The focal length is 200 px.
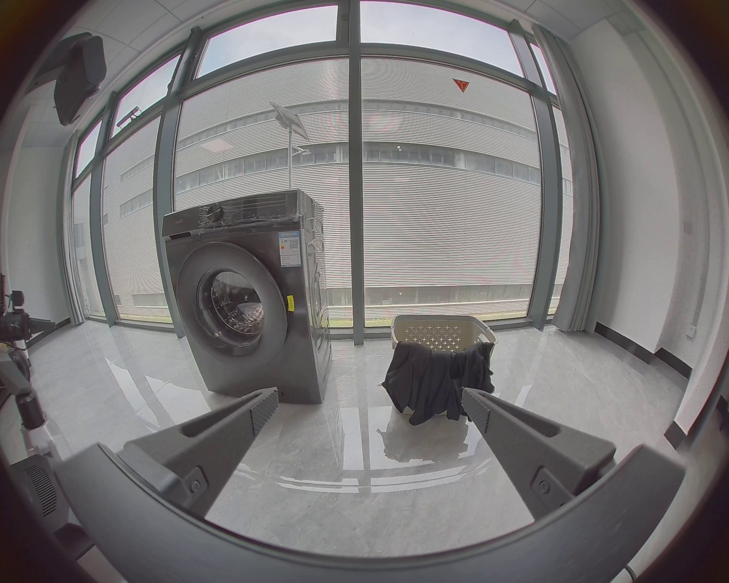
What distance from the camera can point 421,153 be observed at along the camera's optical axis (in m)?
1.07

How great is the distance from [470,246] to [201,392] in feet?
6.06

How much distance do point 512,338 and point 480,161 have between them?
50.72 inches

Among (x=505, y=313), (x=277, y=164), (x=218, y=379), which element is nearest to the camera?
(x=218, y=379)

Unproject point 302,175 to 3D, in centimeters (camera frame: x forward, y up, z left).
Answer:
(109.9, 73.3, 39.2)

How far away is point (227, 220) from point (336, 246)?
0.74m

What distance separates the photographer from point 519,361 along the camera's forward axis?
97.3 cm

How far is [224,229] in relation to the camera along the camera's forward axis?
1.782 feet

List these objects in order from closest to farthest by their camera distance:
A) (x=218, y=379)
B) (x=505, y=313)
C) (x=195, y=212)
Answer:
1. (x=195, y=212)
2. (x=218, y=379)
3. (x=505, y=313)

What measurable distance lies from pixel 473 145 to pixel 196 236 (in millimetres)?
1632

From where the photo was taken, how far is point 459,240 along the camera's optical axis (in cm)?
124.7

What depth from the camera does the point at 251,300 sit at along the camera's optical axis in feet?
2.27

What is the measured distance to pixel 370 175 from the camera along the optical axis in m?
1.11

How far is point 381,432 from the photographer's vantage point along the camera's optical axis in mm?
651

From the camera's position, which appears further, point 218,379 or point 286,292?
point 218,379

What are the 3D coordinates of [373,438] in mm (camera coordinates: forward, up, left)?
(625, -541, -30)

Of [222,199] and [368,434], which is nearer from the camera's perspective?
[368,434]

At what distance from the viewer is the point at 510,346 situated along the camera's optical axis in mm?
1130

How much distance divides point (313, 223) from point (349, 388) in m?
0.75

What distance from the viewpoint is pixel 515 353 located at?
1059 mm

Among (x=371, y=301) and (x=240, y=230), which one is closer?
(x=240, y=230)

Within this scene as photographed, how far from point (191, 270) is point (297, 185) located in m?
0.84

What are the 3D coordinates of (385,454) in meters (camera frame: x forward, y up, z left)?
(0.557, -0.560, -0.071)
